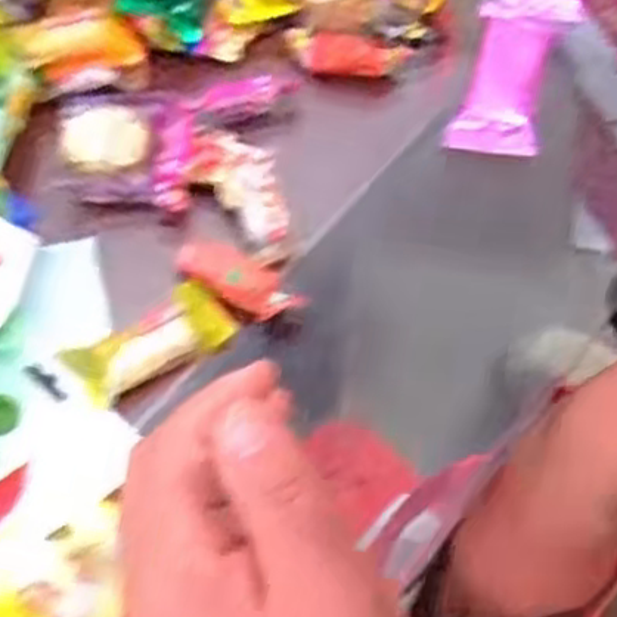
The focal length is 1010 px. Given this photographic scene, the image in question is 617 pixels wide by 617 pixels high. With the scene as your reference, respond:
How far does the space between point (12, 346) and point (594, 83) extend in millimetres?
765

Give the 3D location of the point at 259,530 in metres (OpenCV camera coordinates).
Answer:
(-0.013, 0.058, 0.263)

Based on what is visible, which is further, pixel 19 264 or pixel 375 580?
pixel 19 264

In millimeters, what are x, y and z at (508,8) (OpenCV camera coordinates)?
(108, -162, 550)

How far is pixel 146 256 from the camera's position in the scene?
51.2 cm

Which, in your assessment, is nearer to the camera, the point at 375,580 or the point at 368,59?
the point at 375,580

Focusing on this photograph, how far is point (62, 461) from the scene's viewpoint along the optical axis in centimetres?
42.2

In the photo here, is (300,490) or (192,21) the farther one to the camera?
(192,21)

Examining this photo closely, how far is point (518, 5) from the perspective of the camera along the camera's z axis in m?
0.550

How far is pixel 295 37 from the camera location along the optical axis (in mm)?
543

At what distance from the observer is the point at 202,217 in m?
0.500

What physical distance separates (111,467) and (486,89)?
0.267 meters

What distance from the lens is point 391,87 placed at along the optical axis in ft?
1.824

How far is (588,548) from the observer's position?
45.0 centimetres

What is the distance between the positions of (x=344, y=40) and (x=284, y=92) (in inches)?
1.73

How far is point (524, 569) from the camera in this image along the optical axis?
1.486ft

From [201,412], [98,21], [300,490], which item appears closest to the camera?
[300,490]

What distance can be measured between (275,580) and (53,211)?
286mm

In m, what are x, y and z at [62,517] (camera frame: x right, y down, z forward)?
(-0.098, 0.084, 0.409)

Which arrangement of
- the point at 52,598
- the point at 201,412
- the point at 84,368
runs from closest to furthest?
the point at 201,412
the point at 52,598
the point at 84,368

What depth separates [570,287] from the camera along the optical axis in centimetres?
105.4

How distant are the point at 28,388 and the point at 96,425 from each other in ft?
0.114

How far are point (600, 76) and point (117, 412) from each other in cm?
75.7
